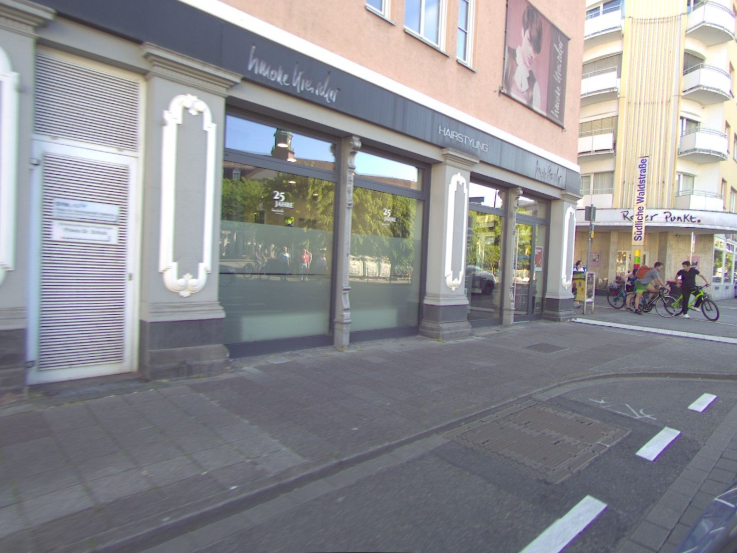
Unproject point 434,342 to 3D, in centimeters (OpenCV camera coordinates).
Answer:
(106, 104, 745)

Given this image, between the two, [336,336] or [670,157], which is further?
[670,157]

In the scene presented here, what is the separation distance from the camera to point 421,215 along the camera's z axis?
8.42 metres

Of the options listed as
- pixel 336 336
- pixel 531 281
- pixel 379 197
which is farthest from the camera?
pixel 531 281

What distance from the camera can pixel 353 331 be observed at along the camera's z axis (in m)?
7.04

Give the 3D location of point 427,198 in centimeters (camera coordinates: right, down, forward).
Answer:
(106, -134, 820)

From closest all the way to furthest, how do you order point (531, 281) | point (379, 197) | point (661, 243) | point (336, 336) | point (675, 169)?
point (336, 336), point (379, 197), point (531, 281), point (675, 169), point (661, 243)

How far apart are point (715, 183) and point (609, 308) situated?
1579 cm

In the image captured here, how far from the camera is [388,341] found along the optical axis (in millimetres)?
7265

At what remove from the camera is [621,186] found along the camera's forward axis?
24.9m

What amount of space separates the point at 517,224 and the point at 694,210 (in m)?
17.5

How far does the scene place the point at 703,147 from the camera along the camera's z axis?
2341 cm

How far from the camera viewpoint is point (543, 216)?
11546mm

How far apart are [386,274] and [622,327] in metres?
6.40

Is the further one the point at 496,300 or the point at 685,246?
the point at 685,246

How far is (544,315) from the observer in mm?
11715

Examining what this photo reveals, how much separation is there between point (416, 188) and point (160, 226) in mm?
32426

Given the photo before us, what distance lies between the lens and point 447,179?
8.06m

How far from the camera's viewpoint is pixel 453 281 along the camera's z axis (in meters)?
8.25

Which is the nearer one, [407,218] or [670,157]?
[407,218]

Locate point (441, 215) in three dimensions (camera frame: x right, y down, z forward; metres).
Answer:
(1.28, -1.05, 8.14)

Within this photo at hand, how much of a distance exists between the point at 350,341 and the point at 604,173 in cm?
2428

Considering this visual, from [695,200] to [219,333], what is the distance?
2608 cm
